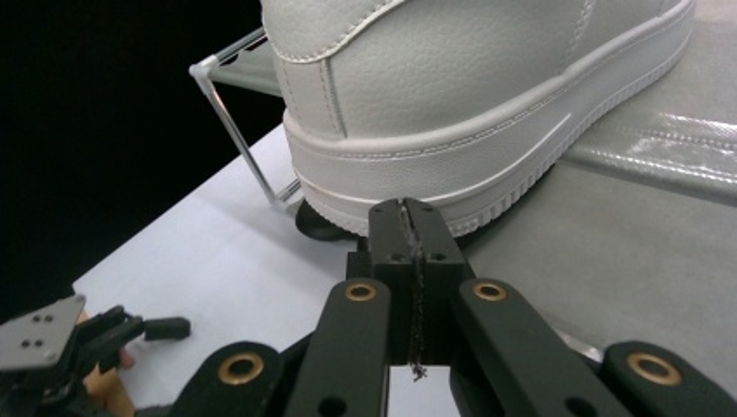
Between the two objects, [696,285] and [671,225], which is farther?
[671,225]

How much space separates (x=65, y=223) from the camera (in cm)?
106.0

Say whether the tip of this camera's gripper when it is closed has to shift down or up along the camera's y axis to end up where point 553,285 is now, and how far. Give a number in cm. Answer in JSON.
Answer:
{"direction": "down", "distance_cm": 5.8}

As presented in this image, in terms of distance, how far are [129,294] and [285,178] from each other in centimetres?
23.6

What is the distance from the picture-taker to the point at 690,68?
0.177 metres

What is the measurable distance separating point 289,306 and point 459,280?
12.62 inches

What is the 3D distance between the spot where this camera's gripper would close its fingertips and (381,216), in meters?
0.012

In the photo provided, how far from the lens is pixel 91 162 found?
3.481 ft

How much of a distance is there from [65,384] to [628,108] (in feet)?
1.343

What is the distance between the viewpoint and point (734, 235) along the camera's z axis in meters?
0.300

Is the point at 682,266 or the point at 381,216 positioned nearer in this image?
the point at 381,216

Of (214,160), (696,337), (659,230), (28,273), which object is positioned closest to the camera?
(696,337)

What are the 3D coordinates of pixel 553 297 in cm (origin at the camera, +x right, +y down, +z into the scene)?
(15.0, 7.3, 30.3)

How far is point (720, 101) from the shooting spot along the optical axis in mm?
156

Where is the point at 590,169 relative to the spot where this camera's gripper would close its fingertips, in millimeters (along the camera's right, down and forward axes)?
(81, -22, 39)

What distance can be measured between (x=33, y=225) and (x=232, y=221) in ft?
2.916

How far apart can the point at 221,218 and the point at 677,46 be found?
47.8cm

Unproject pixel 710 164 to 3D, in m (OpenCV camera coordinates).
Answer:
(0.121, -0.015, 0.133)

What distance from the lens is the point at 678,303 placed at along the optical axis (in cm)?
27.6

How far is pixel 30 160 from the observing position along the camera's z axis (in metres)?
0.968

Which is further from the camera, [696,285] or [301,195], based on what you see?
[301,195]

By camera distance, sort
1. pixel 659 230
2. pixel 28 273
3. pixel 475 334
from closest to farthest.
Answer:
pixel 475 334 < pixel 659 230 < pixel 28 273

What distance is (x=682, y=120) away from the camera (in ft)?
0.506

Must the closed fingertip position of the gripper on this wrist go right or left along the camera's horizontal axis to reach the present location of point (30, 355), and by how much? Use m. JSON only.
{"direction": "left", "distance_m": 0.243}

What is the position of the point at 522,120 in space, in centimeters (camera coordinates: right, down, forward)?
(4.4, -2.5, 10.8)

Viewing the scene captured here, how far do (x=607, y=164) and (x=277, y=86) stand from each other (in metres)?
0.225

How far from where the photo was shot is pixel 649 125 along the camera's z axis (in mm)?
156
